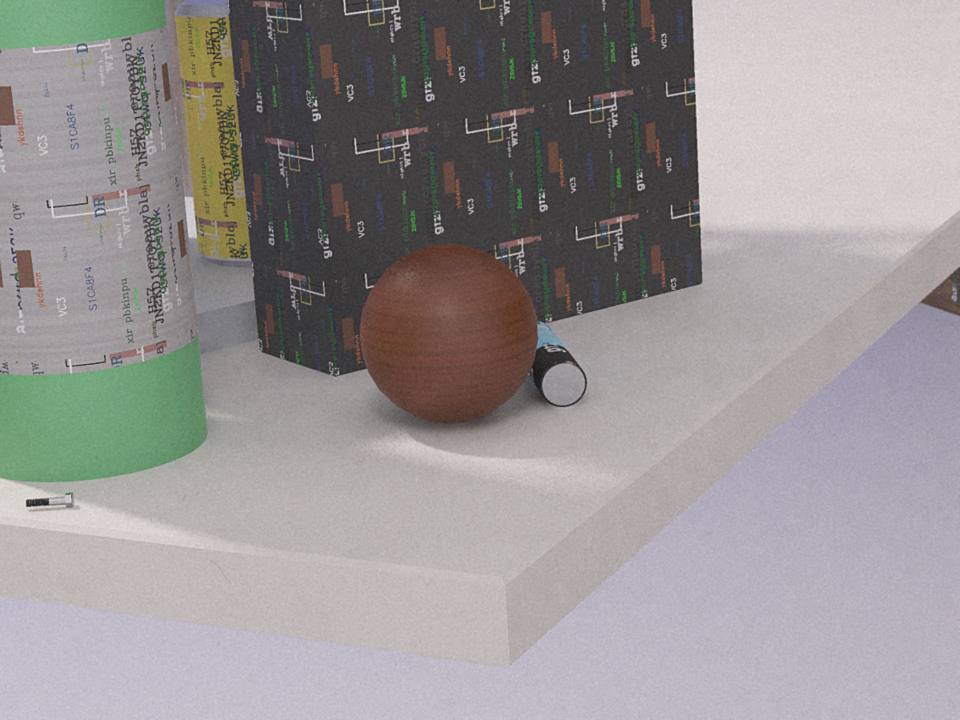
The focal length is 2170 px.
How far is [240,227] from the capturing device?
1008 mm

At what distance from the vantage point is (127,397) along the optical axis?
2.545 feet

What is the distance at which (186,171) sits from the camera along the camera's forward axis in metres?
1.195

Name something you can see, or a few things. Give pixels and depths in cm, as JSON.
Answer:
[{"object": "ball", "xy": [449, 334], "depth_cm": 78.0}]

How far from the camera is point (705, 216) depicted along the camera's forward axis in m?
1.151

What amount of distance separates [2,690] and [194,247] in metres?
1.823

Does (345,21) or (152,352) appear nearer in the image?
(152,352)

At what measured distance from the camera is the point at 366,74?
34.35 inches

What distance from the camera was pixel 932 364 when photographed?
3.930 meters

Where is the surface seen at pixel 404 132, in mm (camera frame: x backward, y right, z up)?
(-889, -31, 93)

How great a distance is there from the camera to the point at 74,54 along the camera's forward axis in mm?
741

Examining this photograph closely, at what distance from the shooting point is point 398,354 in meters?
0.786

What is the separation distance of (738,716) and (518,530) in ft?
6.274

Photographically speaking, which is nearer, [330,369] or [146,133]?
[146,133]

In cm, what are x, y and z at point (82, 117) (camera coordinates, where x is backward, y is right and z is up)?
(-74.7, -13.7, 8.3)

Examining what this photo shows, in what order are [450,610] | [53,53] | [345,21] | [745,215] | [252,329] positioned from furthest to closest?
[745,215] > [252,329] > [345,21] > [53,53] > [450,610]

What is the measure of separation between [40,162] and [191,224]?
0.377 meters

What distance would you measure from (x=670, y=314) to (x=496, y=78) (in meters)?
0.132
